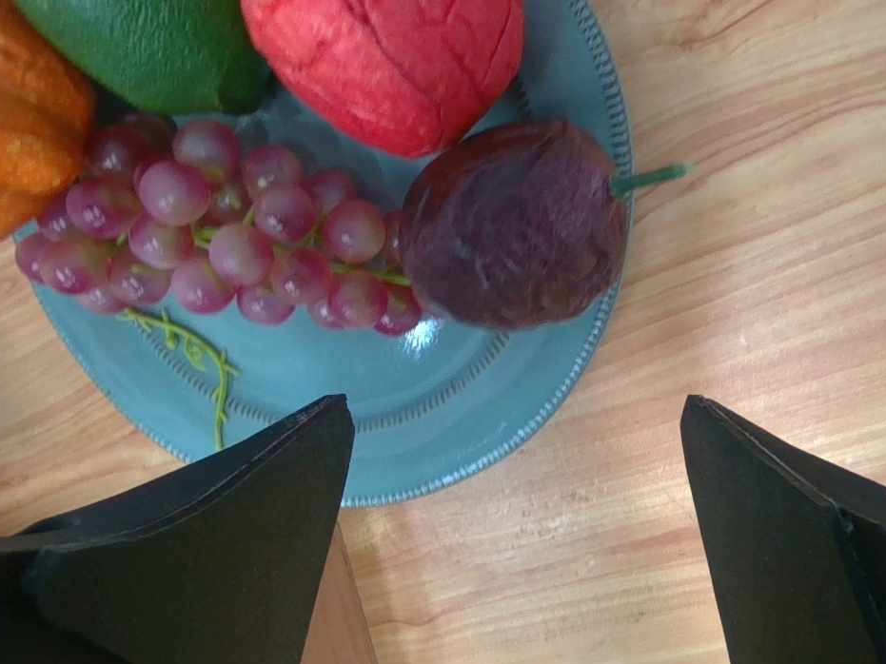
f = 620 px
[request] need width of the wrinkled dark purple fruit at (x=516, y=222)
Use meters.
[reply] around 0.057 meters
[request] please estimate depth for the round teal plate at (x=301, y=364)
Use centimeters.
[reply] around 22.7 centimeters
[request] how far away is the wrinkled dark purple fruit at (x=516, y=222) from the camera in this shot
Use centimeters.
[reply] around 14.1 centimeters
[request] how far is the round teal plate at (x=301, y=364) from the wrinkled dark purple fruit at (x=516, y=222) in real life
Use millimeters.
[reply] around 123 millimeters
